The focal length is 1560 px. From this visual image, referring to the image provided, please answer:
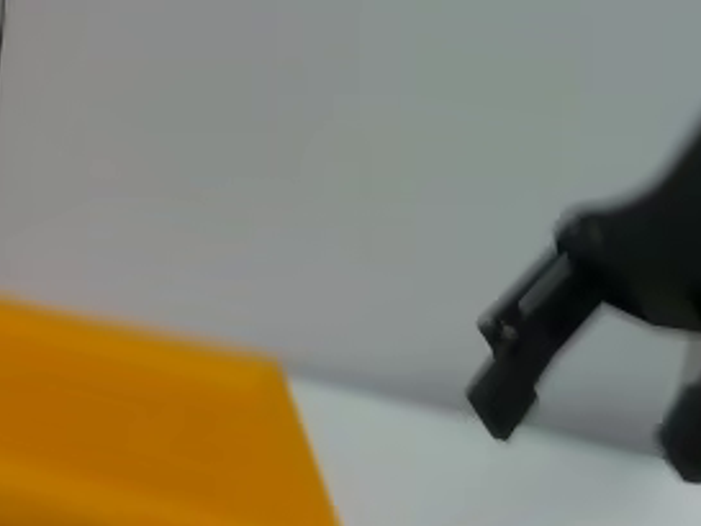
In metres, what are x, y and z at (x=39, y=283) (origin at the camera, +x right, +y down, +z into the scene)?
(-0.175, 0.011, 0.891)

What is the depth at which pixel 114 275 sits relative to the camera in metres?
0.883

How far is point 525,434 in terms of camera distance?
83.1 centimetres

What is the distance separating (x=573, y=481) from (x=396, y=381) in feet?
0.435

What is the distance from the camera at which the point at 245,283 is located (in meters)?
0.873

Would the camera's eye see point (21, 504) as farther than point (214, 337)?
No

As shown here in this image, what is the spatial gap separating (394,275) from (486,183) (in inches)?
2.89

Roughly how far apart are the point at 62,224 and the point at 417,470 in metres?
0.254

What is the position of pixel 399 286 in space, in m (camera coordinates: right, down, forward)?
(0.027, 0.013, 0.860)

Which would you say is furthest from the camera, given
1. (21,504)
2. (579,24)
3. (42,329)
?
(579,24)

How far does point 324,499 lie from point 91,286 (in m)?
0.373

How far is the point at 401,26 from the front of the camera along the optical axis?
820 millimetres

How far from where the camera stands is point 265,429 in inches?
21.33

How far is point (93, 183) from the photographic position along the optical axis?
87.0 centimetres

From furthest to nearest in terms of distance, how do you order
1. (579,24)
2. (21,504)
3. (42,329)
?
(579,24)
(42,329)
(21,504)

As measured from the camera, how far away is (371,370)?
0.876 m

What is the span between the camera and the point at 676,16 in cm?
79.9

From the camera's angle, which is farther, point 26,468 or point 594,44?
point 594,44

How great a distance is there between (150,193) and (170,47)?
0.273 ft

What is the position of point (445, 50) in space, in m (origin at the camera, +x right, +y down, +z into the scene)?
(0.050, -0.113, 0.820)

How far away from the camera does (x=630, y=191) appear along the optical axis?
2.714 ft

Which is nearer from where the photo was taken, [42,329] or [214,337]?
[42,329]

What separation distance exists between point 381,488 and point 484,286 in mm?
155
